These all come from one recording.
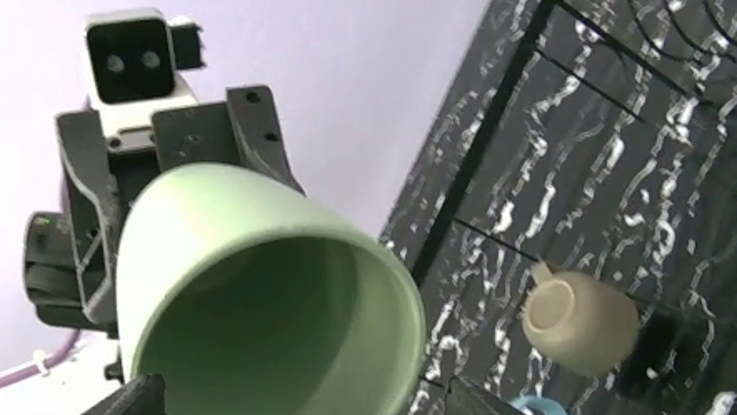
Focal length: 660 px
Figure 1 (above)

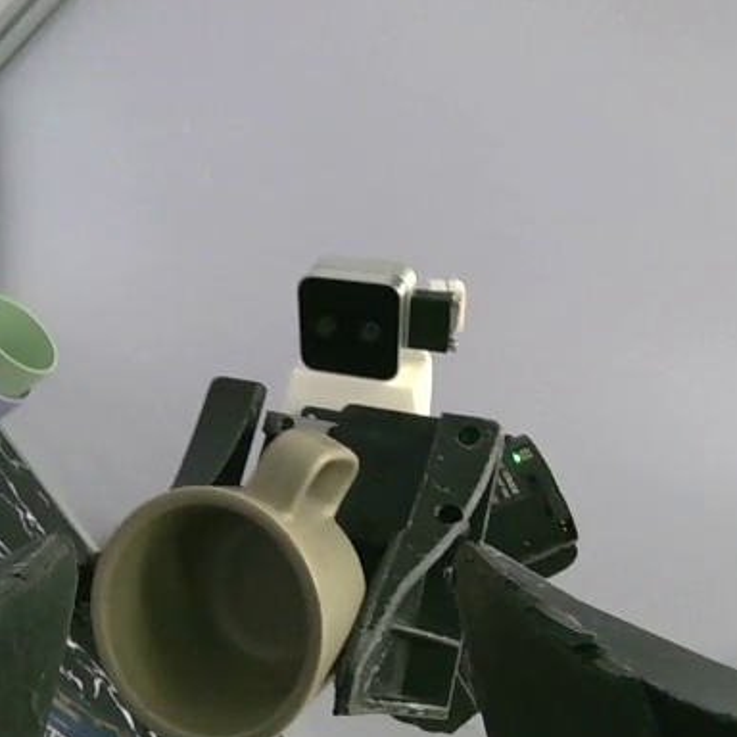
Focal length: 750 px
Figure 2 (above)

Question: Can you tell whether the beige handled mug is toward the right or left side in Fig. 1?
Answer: right

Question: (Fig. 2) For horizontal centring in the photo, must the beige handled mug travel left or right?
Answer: right

